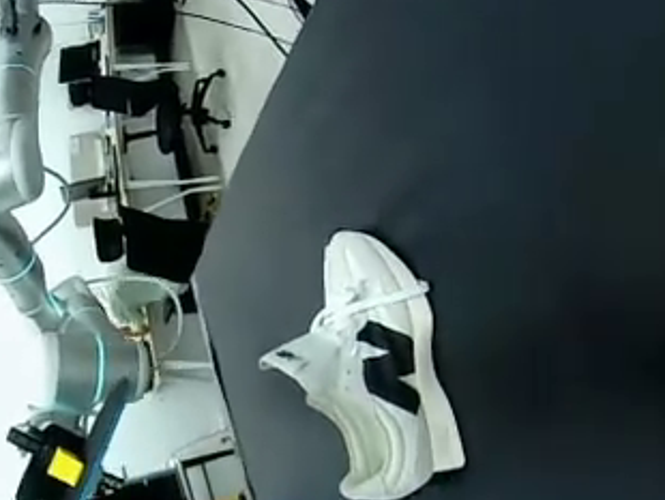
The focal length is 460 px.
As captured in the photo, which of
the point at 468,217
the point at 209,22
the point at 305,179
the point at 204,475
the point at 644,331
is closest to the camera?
the point at 644,331

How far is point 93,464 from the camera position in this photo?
0.297 m

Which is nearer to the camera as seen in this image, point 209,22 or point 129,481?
point 129,481

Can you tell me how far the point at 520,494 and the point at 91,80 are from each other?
11.953ft

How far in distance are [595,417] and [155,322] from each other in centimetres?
295.3

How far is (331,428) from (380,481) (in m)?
0.281

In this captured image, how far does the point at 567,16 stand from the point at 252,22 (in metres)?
2.859

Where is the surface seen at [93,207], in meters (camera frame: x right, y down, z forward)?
(-2.056, -0.462, 3.586)

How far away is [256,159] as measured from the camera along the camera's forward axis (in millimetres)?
807

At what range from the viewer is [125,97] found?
2958 mm

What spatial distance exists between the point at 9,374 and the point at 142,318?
4.049 feet

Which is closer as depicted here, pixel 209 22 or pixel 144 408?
pixel 144 408

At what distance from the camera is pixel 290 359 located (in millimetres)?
397

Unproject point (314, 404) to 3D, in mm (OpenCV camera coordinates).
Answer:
(-17, 156, 439)

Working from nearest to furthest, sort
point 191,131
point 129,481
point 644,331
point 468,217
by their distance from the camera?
point 644,331 < point 468,217 < point 129,481 < point 191,131

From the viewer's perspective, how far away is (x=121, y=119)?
3.589 m

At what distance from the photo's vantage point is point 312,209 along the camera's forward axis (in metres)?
0.650

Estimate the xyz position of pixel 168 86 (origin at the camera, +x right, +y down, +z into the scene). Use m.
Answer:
(-1.174, -1.288, 3.132)

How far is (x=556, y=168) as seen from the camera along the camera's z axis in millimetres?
316

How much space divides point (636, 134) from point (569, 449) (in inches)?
9.61

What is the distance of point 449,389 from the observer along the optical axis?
43.3cm

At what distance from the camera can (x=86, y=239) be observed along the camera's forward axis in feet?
11.461

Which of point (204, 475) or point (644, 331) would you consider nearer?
point (644, 331)
